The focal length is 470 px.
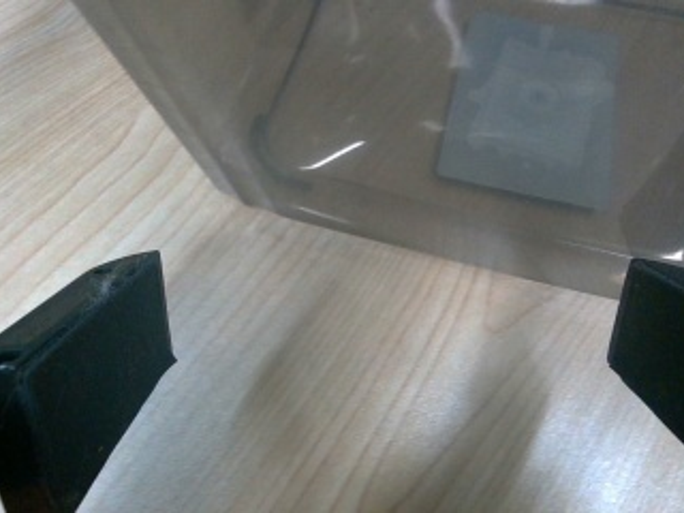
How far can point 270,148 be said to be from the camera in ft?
0.49

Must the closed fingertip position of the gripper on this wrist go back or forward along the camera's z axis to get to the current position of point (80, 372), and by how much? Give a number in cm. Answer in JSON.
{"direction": "back", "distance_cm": 4.8}

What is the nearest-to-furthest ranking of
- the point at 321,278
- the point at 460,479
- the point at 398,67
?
the point at 460,479 → the point at 321,278 → the point at 398,67

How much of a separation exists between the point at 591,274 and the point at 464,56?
8.4 centimetres

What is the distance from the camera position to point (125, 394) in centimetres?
7.7

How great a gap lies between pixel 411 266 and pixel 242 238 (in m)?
0.05

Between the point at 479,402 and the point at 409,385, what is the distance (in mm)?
18

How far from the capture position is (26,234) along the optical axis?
141mm

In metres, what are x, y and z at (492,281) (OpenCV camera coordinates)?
(0.043, 0.007, 0.131)

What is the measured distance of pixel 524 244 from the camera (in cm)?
13.5

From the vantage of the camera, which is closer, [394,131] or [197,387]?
[197,387]

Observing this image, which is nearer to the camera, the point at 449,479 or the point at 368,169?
the point at 449,479

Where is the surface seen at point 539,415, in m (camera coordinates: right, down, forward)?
(0.050, 0.041, 0.117)

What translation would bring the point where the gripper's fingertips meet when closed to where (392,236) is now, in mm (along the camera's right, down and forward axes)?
(4, -14, 23)

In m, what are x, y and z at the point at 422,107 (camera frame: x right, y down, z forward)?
(0.026, -0.048, 0.151)

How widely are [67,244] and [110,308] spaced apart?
0.08 meters

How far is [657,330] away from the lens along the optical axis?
0.254 ft

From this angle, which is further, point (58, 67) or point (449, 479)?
point (58, 67)

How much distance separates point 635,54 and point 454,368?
12.5cm

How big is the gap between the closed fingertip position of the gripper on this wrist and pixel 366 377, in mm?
26

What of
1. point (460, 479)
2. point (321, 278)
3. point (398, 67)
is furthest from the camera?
point (398, 67)

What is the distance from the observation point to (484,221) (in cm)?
13.8

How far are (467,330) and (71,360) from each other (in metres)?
0.09

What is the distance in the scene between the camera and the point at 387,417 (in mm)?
118

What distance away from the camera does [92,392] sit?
2.70 inches

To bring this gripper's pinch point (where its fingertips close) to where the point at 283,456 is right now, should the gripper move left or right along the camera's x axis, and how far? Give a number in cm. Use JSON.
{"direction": "left", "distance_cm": 2.5}

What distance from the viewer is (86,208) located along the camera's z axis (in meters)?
0.14
